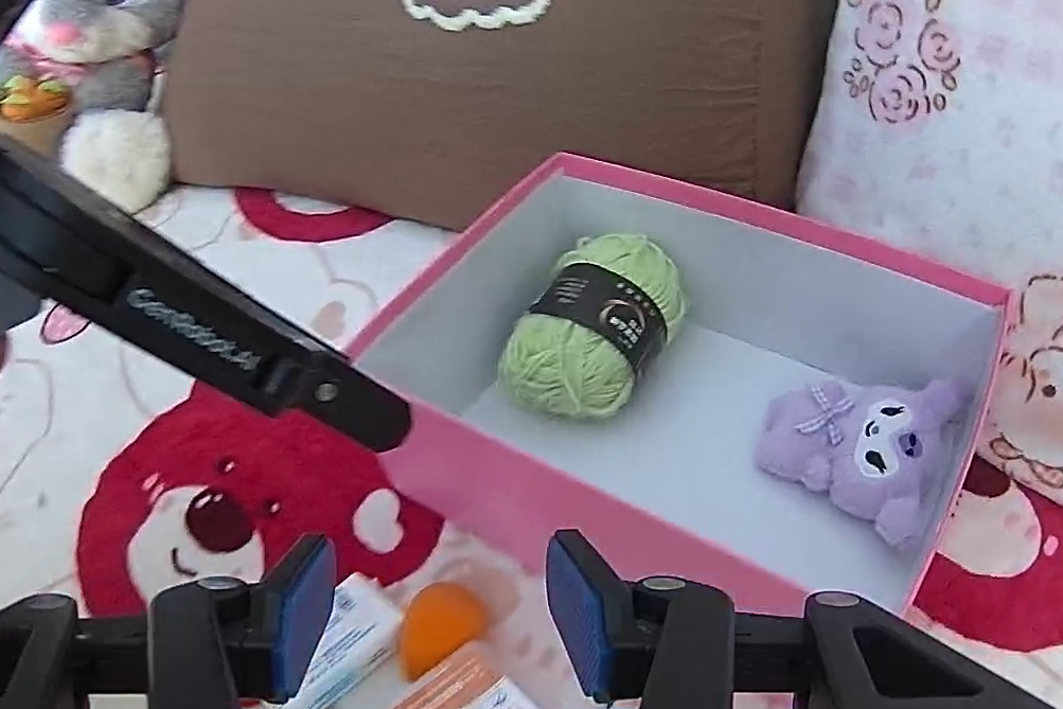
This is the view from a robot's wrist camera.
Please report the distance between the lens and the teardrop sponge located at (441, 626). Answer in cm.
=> 36.8 cm
